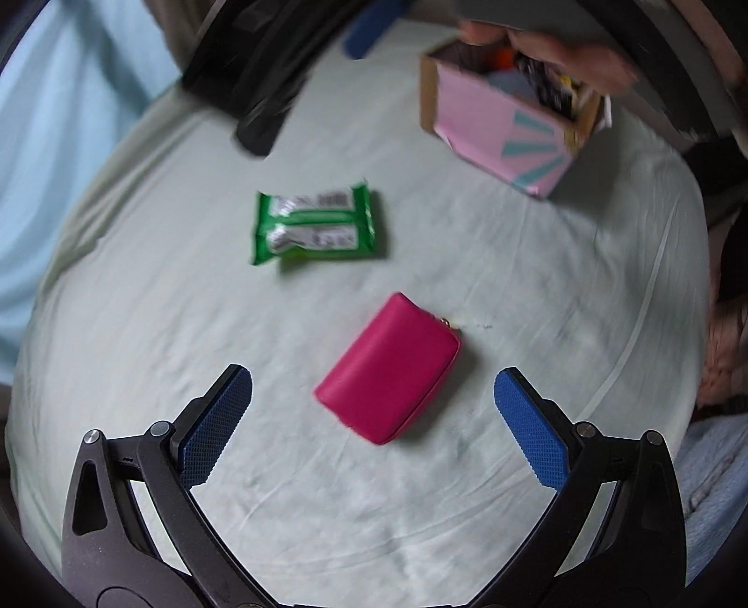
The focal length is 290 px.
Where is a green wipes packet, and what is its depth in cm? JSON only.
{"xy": [313, 222], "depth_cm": 23.4}
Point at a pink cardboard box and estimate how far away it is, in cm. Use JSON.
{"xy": [505, 126], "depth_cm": 20.7}
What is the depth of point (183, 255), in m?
0.27
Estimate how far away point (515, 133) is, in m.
0.21
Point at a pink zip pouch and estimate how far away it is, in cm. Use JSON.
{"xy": [390, 369], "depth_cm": 18.7}
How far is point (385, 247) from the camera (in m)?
0.25
